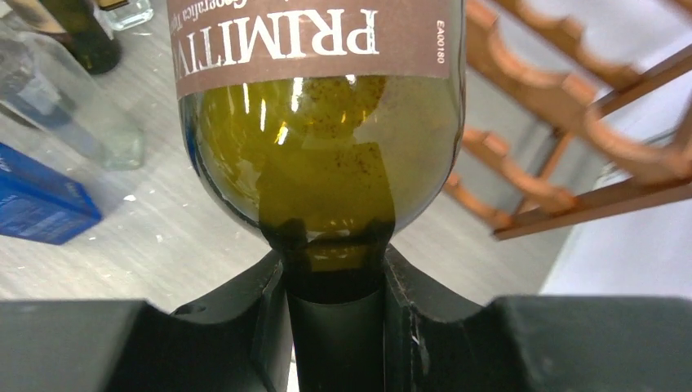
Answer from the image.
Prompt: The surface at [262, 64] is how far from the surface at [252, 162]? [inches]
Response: 0.9 inches

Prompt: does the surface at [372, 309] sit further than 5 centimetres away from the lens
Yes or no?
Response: yes

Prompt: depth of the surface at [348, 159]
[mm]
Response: 80 millimetres

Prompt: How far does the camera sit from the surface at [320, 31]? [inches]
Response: 2.8 inches

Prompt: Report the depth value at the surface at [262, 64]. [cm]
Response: 7.5 centimetres

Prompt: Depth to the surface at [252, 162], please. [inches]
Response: 3.2 inches

